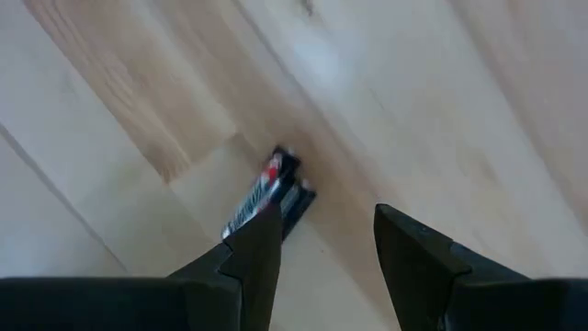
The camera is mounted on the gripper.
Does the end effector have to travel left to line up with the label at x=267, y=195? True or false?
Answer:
True
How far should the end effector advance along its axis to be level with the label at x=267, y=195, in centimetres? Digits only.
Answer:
2.1
